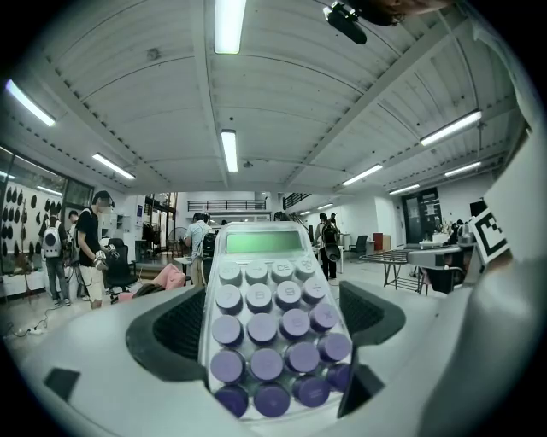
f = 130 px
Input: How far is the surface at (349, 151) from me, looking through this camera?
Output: Roughly 241.9 centimeters.
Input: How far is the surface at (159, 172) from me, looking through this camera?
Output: Roughly 279.9 centimeters.
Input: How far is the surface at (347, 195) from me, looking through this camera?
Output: Roughly 470.3 centimeters.
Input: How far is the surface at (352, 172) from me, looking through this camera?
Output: Roughly 332.3 centimeters.
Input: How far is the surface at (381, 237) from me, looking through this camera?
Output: Roughly 379.2 centimeters.
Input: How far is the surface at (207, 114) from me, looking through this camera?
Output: Roughly 123.2 centimeters.
